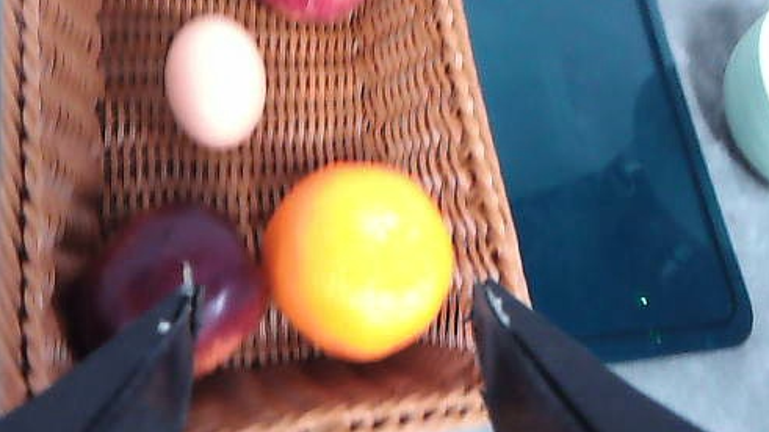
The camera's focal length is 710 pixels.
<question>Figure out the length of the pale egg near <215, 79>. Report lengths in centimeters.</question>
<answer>6.0 centimeters</answer>
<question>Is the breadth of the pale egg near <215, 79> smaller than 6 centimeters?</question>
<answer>yes</answer>
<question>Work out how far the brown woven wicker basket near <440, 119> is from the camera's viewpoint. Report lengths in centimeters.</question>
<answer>32.9 centimeters</answer>
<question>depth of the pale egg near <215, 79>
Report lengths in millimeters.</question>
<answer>298 millimeters</answer>
